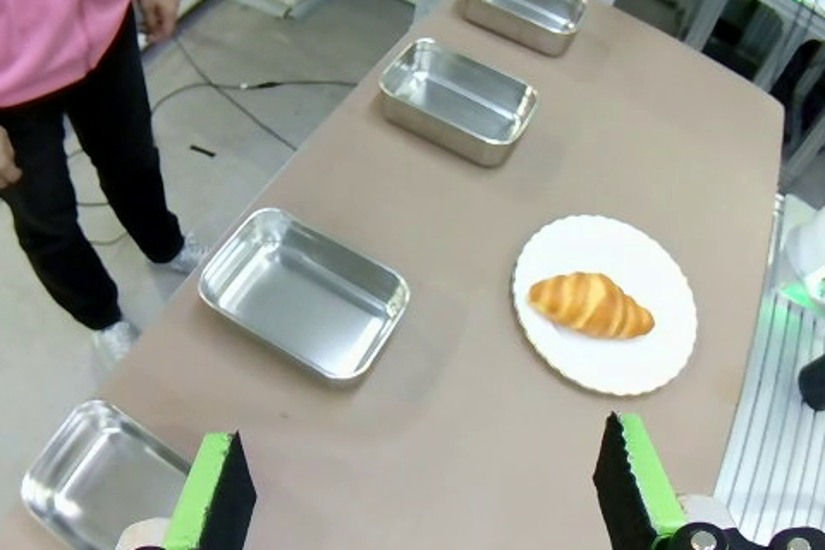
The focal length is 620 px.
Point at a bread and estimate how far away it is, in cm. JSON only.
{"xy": [585, 301], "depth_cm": 62.5}
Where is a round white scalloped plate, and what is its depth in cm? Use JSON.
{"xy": [611, 248], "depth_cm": 69.9}
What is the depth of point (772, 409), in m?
0.787
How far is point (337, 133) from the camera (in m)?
0.758
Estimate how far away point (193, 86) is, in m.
1.965
